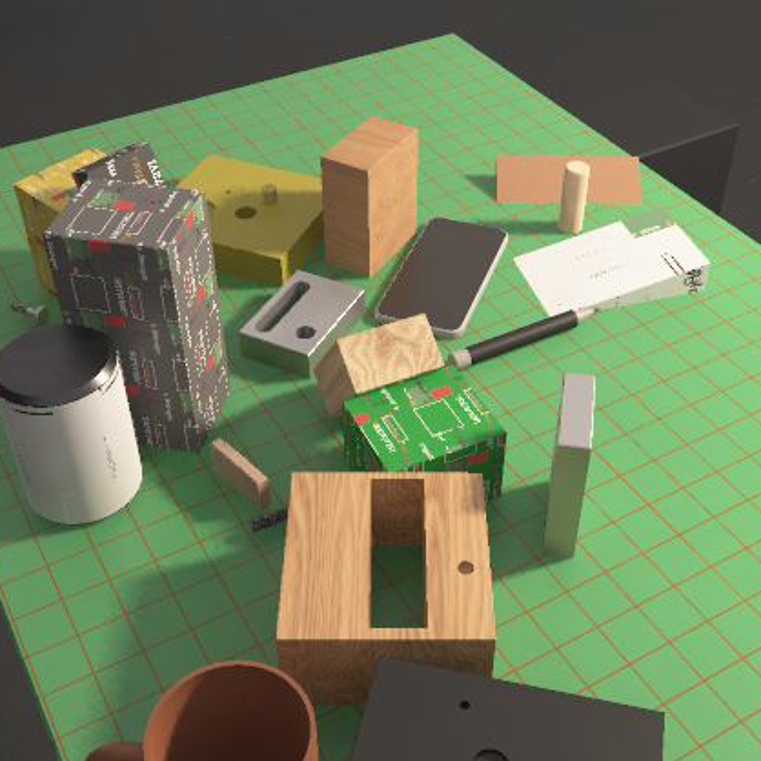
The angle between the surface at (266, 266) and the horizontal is 89°.
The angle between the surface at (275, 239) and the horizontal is 0°.
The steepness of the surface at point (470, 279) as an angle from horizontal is 0°.
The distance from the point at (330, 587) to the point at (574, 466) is 0.155 metres.
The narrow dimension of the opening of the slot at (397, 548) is 0.031 metres.
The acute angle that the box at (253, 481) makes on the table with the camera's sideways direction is 47°.
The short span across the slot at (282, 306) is 0.014 metres.
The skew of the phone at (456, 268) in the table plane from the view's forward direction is 21°.
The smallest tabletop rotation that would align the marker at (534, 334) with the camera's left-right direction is 28°.
